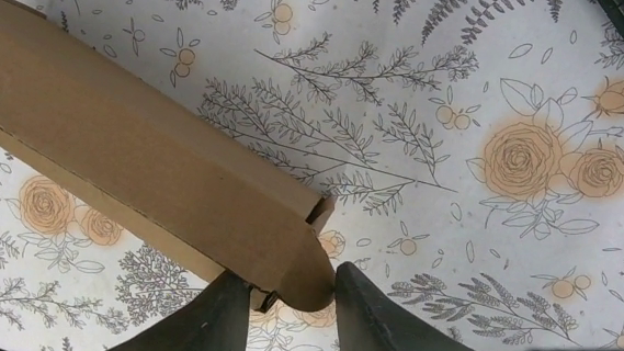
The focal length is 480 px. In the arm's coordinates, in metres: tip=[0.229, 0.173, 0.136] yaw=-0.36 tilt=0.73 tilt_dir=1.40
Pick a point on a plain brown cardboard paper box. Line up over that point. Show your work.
Plain brown cardboard paper box: pixel (158, 170)
Spot straight below the gripper: (291, 272)
Offset right in the picture ≈ -0.041 m
Offset up in the picture ≈ 0.032 m
Picture right, in the arm's axes = (cos(yaw), sin(yaw)) = (cos(-0.36), sin(-0.36)) = (0.936, -0.352)
Picture up, in the arm's axes = (-sin(yaw), cos(yaw)) = (0.352, 0.936)
Move = offset right × picture right + offset up × picture up = -0.041 × (0.936, -0.352) + 0.032 × (0.352, 0.936) = (-0.027, 0.044) m
New position = tip + move = (0.229, 0.173) + (-0.027, 0.044) = (0.202, 0.217) m
Distance to move = √((-0.027)² + 0.044²) = 0.052 m
Lined up already (within 0.02 m)? 0.052 ≥ 0.02, so no
